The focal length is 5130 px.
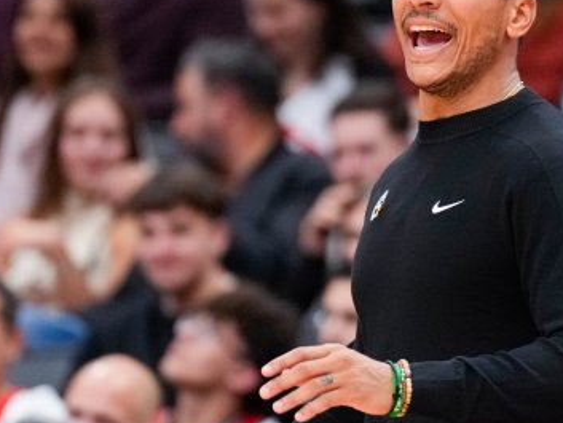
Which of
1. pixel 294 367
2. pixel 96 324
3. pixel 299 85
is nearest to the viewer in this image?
pixel 294 367

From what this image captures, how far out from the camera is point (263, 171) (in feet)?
63.6

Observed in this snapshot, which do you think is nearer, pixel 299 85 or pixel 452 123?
pixel 452 123

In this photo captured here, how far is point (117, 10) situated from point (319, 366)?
51.4ft

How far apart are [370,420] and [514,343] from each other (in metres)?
0.42

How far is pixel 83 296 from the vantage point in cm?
1911

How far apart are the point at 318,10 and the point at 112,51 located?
0.88 metres

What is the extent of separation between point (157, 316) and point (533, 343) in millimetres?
10533

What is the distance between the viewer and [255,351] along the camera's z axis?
16316mm

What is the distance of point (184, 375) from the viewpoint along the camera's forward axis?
1630cm

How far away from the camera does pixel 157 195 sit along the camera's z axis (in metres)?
17.9

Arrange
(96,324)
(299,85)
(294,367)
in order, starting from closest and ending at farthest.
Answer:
(294,367) → (96,324) → (299,85)

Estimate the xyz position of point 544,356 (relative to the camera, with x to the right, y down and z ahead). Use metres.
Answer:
(0.38, 0.21, 7.32)

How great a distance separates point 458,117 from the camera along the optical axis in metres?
7.98

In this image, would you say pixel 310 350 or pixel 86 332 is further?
pixel 86 332

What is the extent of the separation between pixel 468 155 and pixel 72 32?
503 inches

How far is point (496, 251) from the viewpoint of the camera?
768cm

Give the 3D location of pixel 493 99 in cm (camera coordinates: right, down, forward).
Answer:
(33, -17, 796)

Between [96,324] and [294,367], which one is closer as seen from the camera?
[294,367]

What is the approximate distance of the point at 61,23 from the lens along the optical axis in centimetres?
2053

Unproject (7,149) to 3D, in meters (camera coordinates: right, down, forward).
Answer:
(-1.09, -0.25, 20.39)

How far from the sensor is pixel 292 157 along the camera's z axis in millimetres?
19398

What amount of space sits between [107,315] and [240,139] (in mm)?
1675
